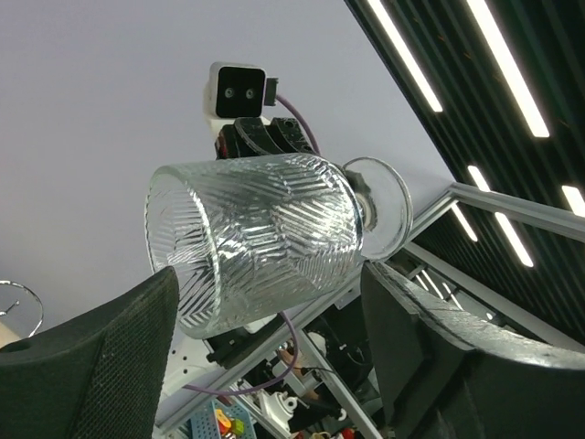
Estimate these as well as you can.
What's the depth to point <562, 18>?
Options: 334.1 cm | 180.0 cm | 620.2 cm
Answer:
180.0 cm
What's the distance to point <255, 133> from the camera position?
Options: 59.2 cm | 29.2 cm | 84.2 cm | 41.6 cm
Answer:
29.2 cm
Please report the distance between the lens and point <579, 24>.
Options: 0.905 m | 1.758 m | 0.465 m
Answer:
1.758 m
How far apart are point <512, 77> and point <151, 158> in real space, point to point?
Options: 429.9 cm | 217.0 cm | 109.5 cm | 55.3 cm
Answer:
217.0 cm
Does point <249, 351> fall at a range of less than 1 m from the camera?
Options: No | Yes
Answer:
Yes
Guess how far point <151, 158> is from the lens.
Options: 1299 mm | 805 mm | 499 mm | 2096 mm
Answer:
805 mm
